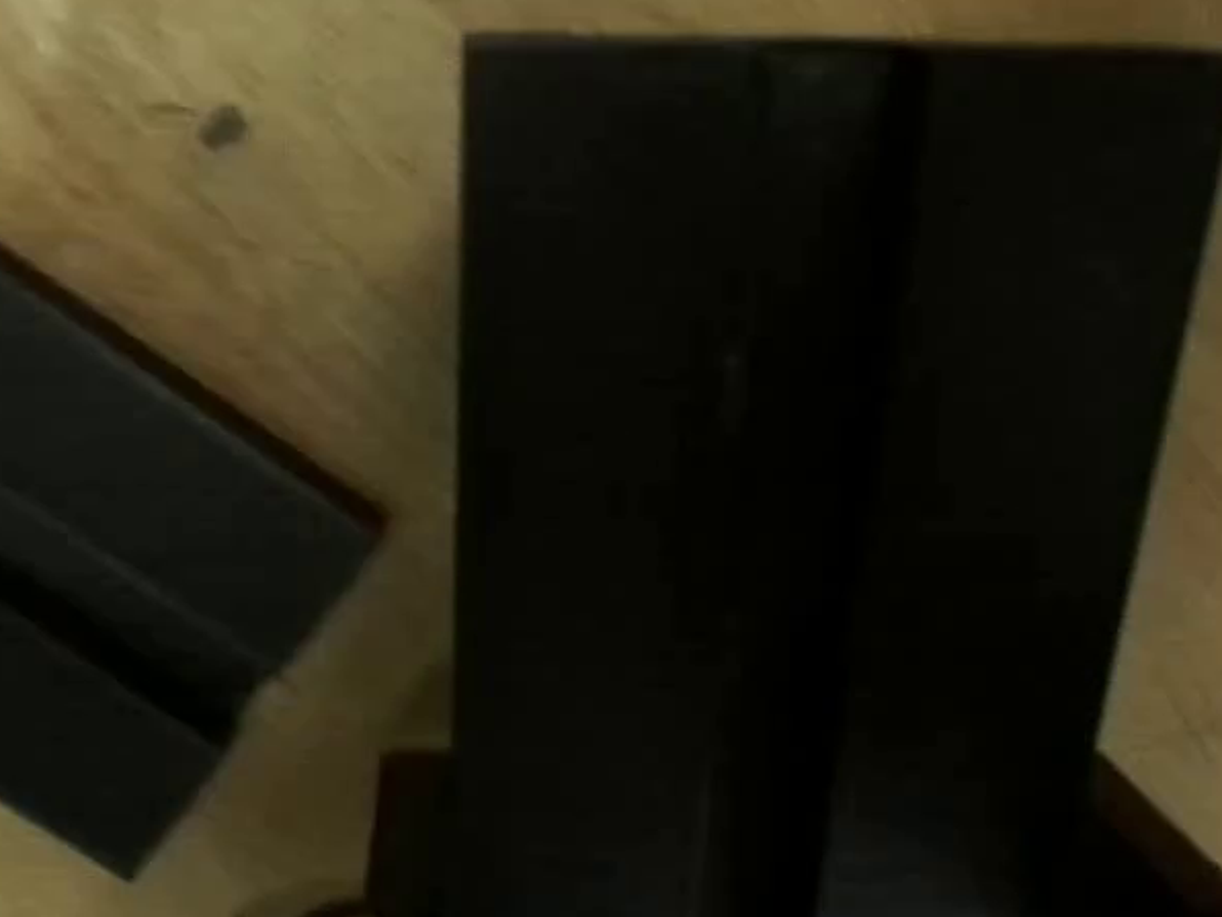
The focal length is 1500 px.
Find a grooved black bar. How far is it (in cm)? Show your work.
Location: (831, 249)
Edges: (458, 595), (1120, 614)
Apparent size = √((1120 - 458)² + (614 - 595)²) = 662 px
Real size ≈ 6.3 cm
Depth = focal length · real size / apparent size = 1500 · 6.3 / 662 = 14.3 cm
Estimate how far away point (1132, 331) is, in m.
0.13
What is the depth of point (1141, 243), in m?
0.13
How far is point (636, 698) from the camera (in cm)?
14.2
